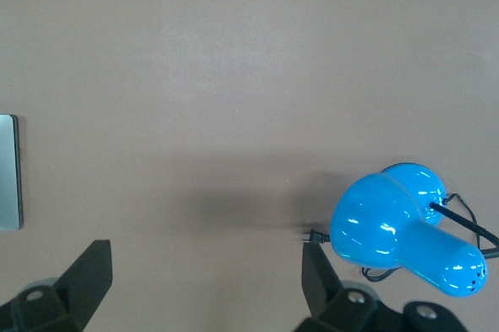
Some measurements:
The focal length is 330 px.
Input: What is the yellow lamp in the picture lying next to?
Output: The lamp is blue rather than yellow, and it lies next to one of the dark gripper fingers.
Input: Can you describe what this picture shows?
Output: A glossy lamp with a dark cord lies on a plain beige-grey surface, with two black gripper fingers at the bottom and the edge of a flat silvery object at the left.
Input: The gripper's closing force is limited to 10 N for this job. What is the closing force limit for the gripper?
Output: 10 N
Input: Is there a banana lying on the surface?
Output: No, there isn't.
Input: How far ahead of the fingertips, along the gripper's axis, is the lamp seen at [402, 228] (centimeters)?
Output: Counting only the direction the gripper points, the lamp seen at [402, 228] is ahead of the jaw tips by 16.9 cm.
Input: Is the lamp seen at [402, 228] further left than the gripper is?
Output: no
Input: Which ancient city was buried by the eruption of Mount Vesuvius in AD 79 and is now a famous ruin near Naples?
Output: Pompeii
